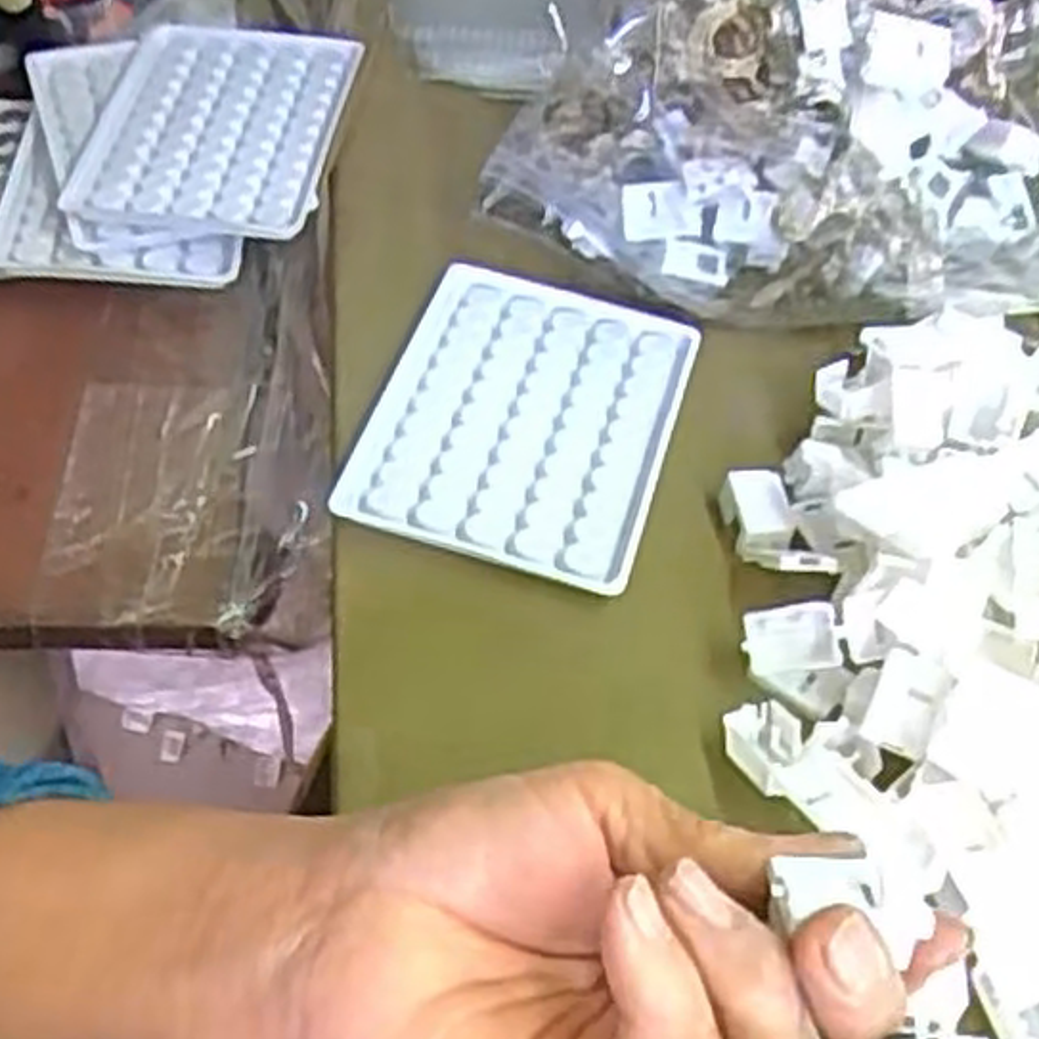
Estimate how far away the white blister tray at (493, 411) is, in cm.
44.6
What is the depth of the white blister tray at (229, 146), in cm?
54.0
